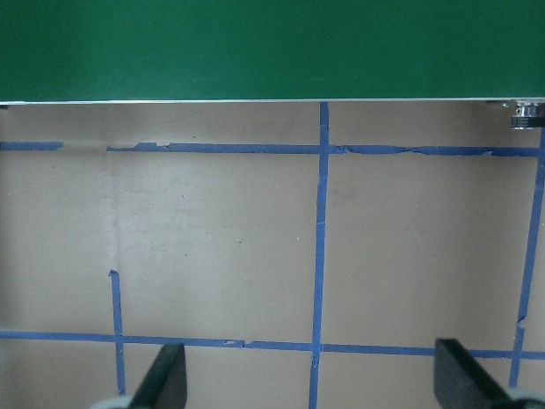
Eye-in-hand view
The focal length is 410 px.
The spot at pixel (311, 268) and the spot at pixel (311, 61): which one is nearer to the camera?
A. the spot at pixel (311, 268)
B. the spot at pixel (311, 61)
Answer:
B.
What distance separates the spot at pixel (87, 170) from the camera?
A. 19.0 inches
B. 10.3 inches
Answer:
A.
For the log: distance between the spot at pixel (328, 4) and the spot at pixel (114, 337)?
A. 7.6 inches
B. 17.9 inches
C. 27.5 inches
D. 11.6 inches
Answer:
B.
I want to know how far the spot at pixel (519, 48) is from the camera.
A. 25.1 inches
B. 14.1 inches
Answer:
B.
